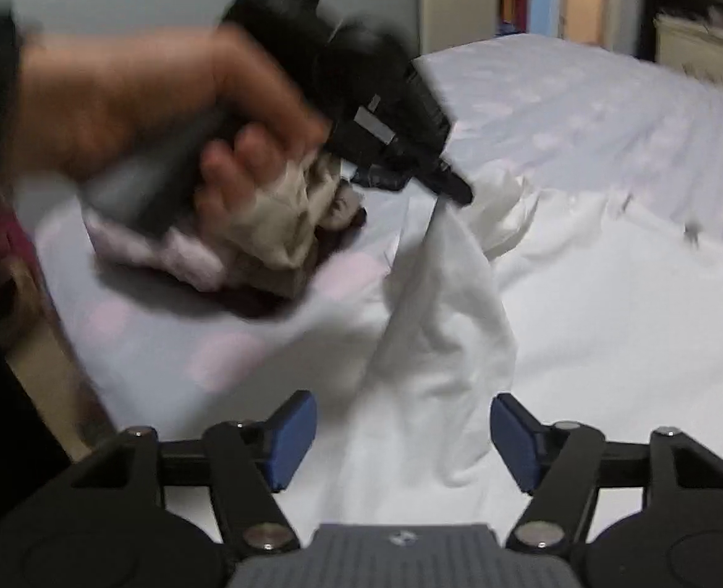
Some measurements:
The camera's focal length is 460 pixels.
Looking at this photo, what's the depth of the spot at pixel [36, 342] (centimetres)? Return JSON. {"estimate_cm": 110.2}
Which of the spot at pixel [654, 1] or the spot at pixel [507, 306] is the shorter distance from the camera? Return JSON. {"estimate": "spot at pixel [507, 306]"}
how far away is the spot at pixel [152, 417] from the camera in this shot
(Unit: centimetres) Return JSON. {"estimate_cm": 34.6}
